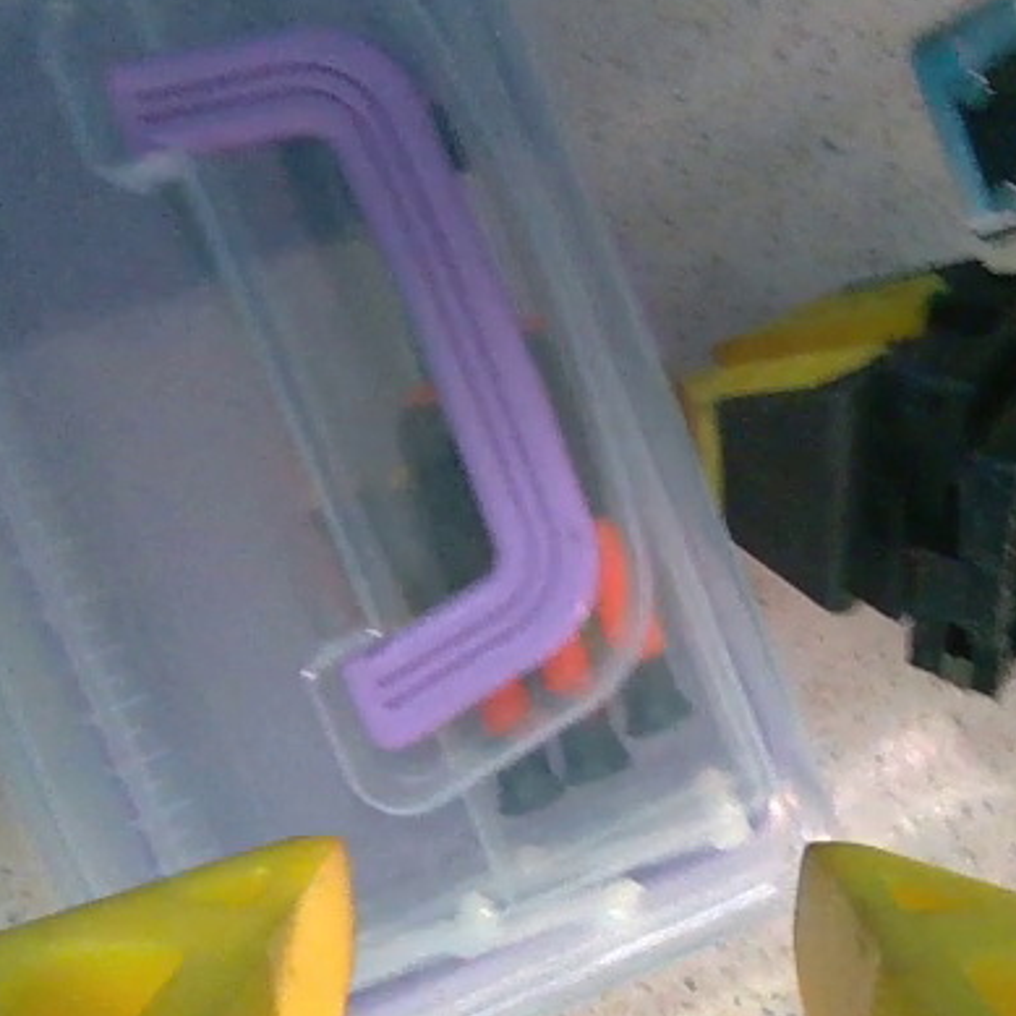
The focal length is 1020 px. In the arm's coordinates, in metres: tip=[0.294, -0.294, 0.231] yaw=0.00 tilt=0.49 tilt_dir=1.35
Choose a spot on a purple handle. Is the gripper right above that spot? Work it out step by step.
Purple handle: at (301, 84)
Spot straight below the gripper: (495, 635)
Error right in the picture ≈ -0.041 m
Error up in the picture ≈ 0.120 m
Picture right, in the arm's axes = (cos(yaw), sin(yaw)) = (cos(0.00), sin(0.00)) = (1.000, 0.000)
Picture up, in the arm's axes = (-sin(yaw), cos(yaw)) = (0.000, 1.000)
Move = error right × picture right + error up × picture up = -0.041 × (1.000, 0.000) + 0.120 × (0.000, 1.000) = (-0.041, 0.120) m
New position = tip + move = (0.294, -0.294) + (-0.041, 0.120) = (0.253, -0.174) m
Distance to move = √((-0.041)² + 0.120²) = 0.127 m
Lined up (within 0.02 m)? 0.127 ≥ 0.02, so no
